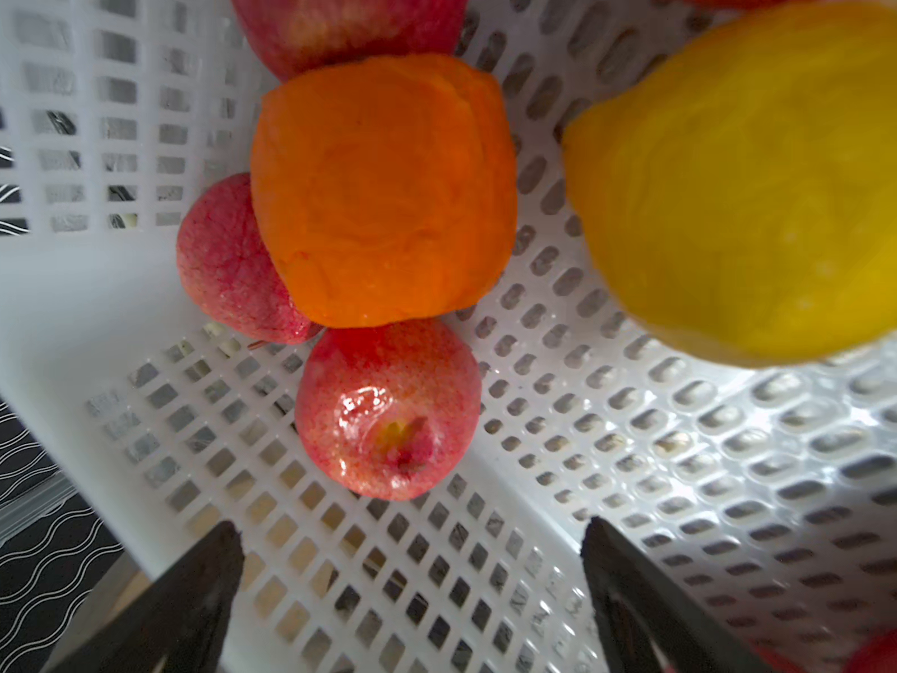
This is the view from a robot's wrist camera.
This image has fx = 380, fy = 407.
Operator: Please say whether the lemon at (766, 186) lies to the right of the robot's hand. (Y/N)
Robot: Y
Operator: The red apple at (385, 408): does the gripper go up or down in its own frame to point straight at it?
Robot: up
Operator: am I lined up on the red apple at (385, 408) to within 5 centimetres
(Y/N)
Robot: Y
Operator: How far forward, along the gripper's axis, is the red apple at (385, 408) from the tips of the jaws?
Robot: 2.4 centimetres
